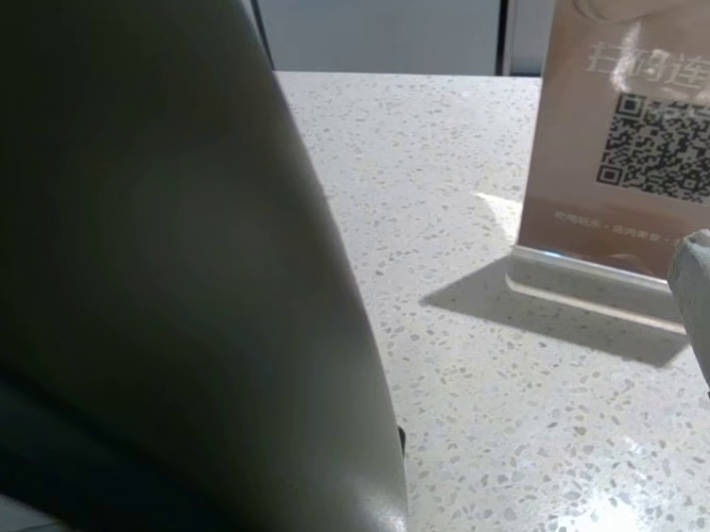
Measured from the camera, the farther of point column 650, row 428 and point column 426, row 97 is point column 426, row 97.
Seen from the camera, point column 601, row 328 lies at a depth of 260 mm.
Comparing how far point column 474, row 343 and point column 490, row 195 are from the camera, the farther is point column 490, row 195.
